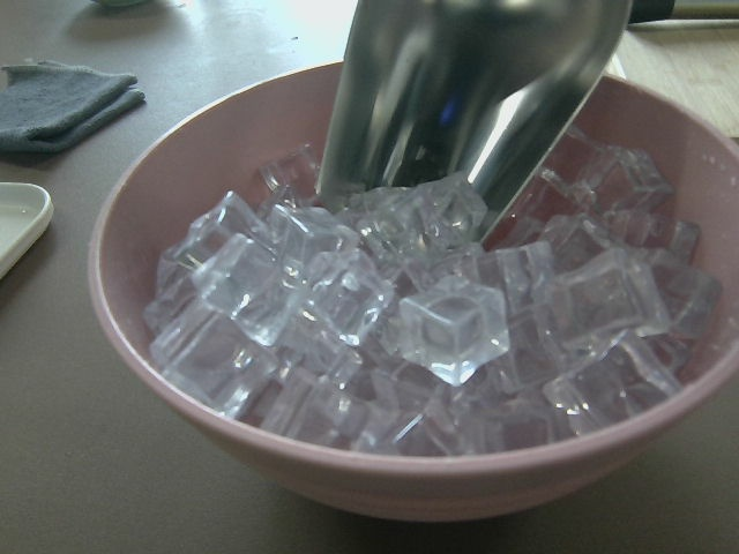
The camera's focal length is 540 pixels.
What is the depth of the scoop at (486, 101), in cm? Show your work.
Real size ≈ 9.0 cm
Edge pixels: (338, 83), (577, 113)
Apparent size = √((577 - 338)² + (113 - 83)²) = 241 px
Distance = focal length × real size / apparent size = 540 × 9.0 / 241 = 20.2 cm
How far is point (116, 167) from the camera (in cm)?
37.3
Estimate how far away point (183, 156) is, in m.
0.204
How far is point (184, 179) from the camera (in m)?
0.204
